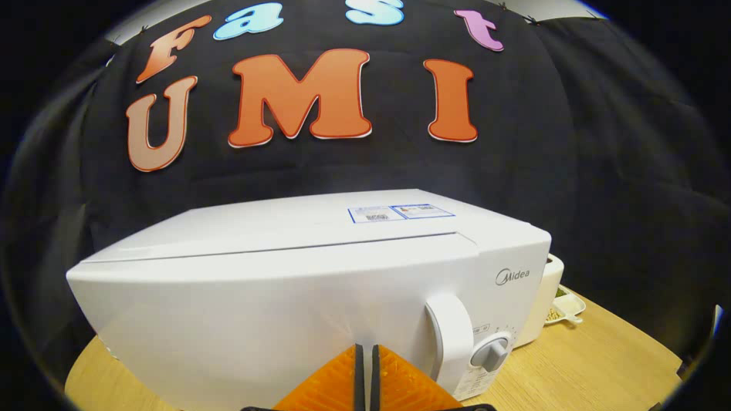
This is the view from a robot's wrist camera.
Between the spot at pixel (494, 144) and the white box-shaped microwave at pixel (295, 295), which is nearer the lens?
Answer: The white box-shaped microwave at pixel (295, 295) sits closer.
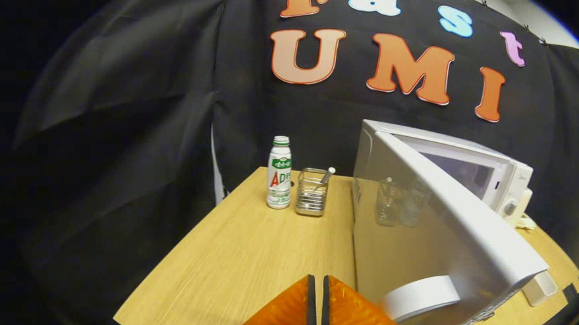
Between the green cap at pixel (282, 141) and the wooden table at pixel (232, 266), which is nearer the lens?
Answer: The wooden table sits closer.
